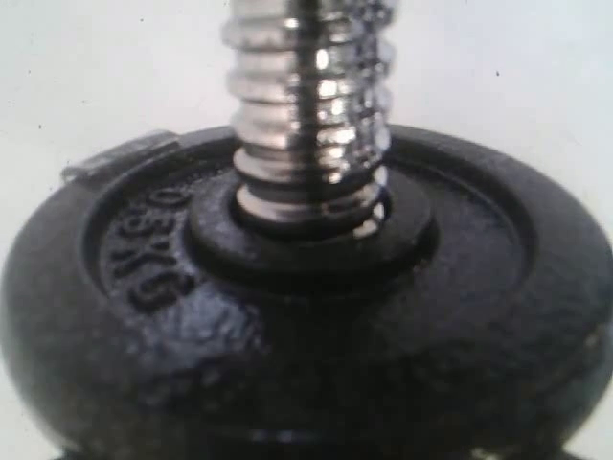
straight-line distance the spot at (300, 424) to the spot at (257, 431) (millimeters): 6
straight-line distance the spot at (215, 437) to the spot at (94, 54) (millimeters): 187
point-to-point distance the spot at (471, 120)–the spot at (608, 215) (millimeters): 75
